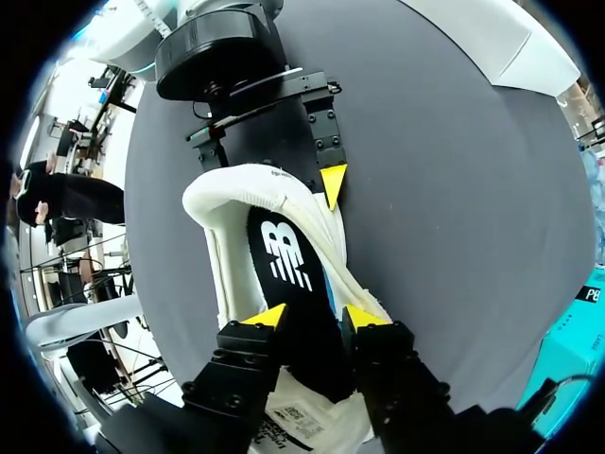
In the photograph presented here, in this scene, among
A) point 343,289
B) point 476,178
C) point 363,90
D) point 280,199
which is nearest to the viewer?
point 280,199

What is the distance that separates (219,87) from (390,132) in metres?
0.157

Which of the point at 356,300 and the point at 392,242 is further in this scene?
the point at 392,242

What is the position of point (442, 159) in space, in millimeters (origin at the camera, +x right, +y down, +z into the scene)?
(125, -73, 159)

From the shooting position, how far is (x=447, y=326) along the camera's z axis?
158 mm

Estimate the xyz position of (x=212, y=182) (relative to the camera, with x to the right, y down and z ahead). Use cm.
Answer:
(-4.6, -2.3, 7.8)

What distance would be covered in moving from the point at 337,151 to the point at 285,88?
0.197 feet

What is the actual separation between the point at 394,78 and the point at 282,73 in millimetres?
146

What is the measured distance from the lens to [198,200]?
80mm

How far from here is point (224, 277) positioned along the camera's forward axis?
0.112m

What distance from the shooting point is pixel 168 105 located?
0.241 m

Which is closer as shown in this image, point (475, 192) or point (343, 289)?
point (343, 289)

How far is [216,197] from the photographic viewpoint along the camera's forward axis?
0.082 meters

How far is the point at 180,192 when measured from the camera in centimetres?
22.1

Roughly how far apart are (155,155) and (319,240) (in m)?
0.341

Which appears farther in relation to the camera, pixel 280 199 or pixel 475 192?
pixel 475 192

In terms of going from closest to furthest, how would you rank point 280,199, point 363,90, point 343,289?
1. point 280,199
2. point 343,289
3. point 363,90

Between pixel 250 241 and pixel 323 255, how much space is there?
4.9cm

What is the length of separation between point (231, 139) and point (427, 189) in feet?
0.731

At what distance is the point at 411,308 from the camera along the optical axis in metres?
0.167

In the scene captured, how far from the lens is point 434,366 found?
0.521ft

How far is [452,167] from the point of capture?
0.515ft

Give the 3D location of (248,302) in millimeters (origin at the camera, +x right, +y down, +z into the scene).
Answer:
(-44, 44, 116)
